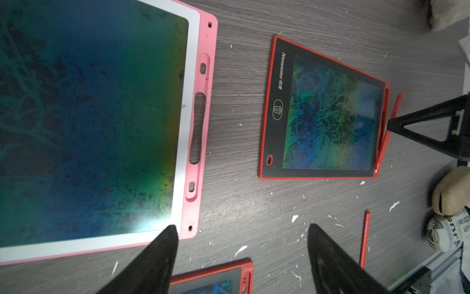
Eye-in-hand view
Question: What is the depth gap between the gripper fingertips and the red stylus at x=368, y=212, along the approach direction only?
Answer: approximately 12.7 cm

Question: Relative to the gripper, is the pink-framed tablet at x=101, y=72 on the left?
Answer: yes

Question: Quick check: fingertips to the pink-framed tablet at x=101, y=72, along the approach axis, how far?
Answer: approximately 6.2 cm

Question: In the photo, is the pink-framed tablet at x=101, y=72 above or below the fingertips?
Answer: above

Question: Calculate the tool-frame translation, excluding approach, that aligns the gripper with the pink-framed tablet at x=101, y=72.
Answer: left 9.6 cm, then up 7.7 cm

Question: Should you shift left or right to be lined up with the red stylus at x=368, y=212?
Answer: right

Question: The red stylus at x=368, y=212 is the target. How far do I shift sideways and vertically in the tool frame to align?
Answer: right 21.1 cm, then down 12.6 cm

